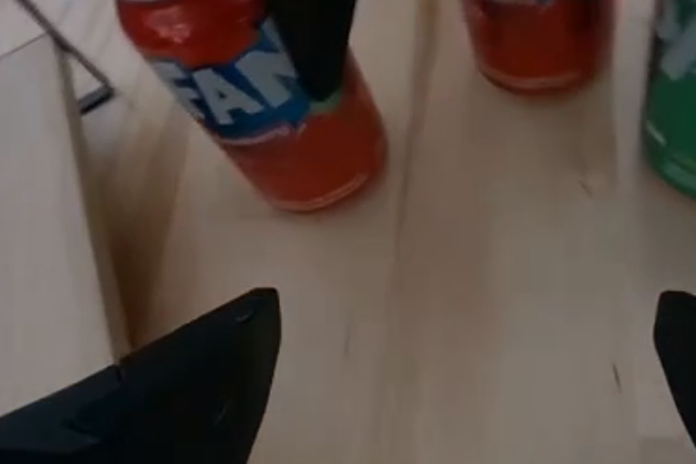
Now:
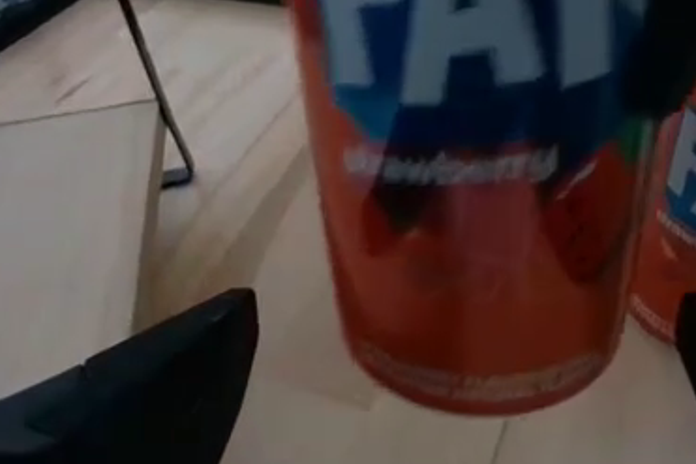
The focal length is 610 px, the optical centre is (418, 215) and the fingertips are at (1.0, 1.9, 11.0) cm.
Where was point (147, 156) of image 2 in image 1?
[56, 92]
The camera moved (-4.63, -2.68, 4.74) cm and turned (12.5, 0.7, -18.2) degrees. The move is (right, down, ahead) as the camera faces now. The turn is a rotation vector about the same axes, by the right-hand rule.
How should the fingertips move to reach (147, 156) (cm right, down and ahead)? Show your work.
In image 1: (56, 92)
Lens distortion: small
Corrected for the turn = (56, 92) rotated by (-12.5, -0.7, 18.2) degrees = (95, 120)
Shift in x = 95 - 147 = -52 px
Pixels from centre = 95 - 418 = -323 px
Depth = (focal length × move right - pixels from centre × move ahead) / shift = (610 × (-4.63) - (-323) × 4.74) / (-52) = (-2824.3 - (-1531.02)) / (-52) = -1293.28 / (-52) = 24.9 cm
Right of the camera = (x - centre x) × depth / focal length = (147 - 418) × 24.9 / 610 = -11.1 cm
Down from the camera = (y - centre y) × depth / focal length = (156 - 215) × 24.9 / 610 = -2.4 cm
From the fingertips = (right, down, depth) - fingertips = (-11.1, -2.4, 24.9) - (1.0, 1.9, 11.0) = (-12.1, -4.3, 13.9) cm
Is that point where the fingertips would close? no
